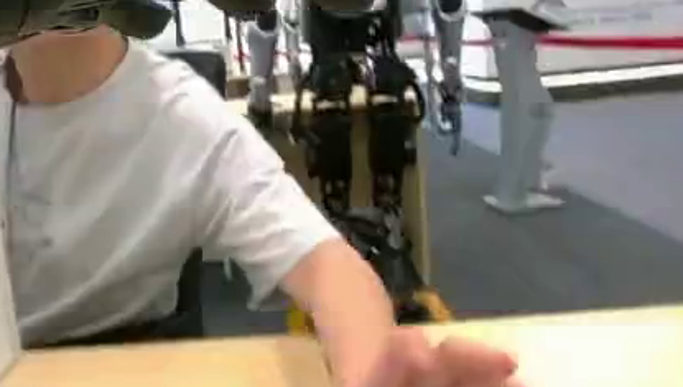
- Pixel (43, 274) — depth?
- 0.694 m
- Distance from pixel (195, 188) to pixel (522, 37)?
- 2.965 m
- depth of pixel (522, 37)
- 3.404 m
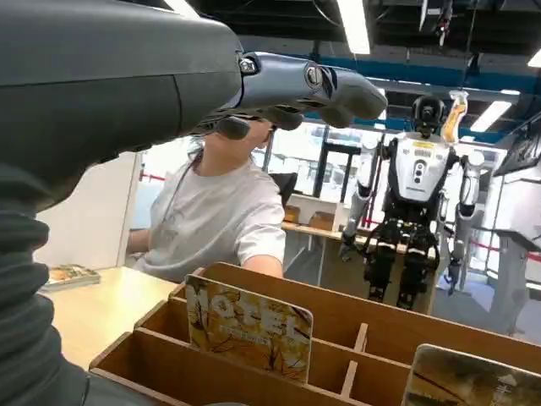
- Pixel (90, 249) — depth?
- 0.595 m
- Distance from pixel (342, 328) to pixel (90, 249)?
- 0.533 m
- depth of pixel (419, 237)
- 1.908 m
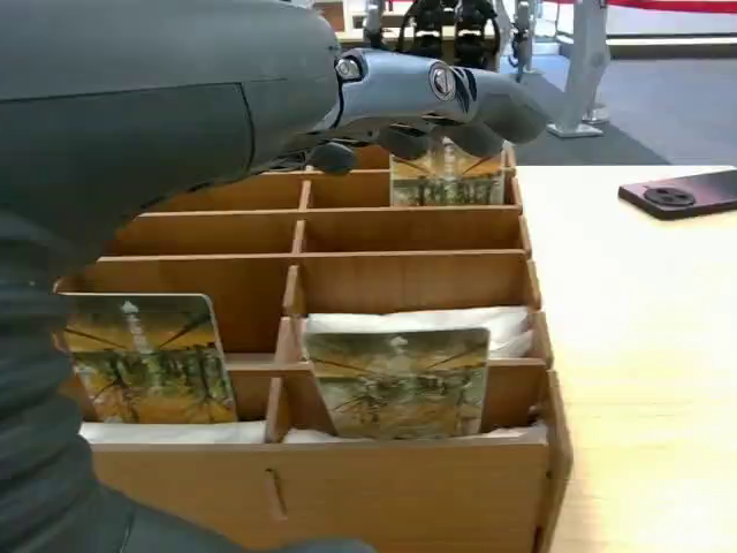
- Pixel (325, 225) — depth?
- 0.257 m
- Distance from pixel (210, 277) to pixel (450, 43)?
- 1.977 m
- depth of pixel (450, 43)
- 1.950 m
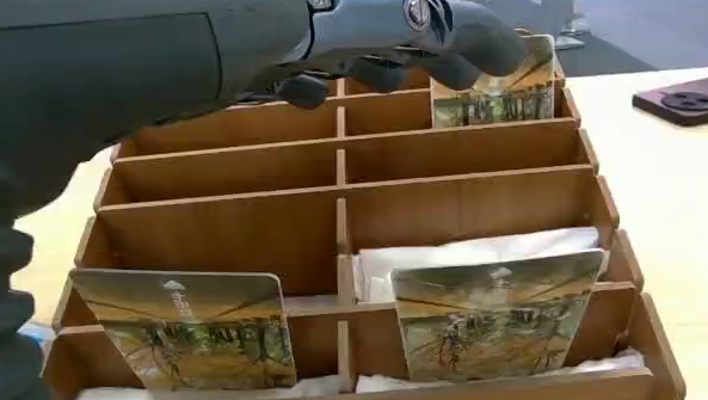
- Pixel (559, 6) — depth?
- 3.080 m
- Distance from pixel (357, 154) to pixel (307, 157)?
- 0.022 m
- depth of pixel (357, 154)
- 0.226 m
